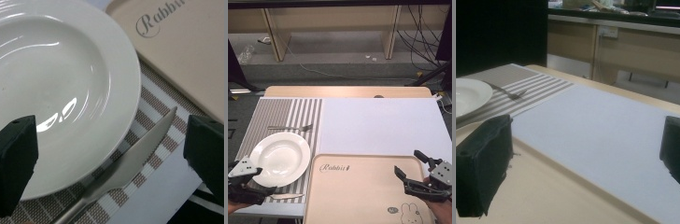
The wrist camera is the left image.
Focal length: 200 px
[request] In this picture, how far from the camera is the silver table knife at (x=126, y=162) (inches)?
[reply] 7.4in
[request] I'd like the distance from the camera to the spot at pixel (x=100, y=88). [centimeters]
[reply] 19.6cm
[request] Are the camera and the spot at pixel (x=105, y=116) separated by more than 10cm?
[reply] Yes
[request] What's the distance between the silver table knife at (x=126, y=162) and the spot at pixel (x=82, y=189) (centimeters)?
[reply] 4.6cm
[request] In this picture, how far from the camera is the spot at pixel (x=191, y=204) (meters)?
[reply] 0.183m
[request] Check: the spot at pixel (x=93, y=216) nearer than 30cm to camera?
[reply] Yes
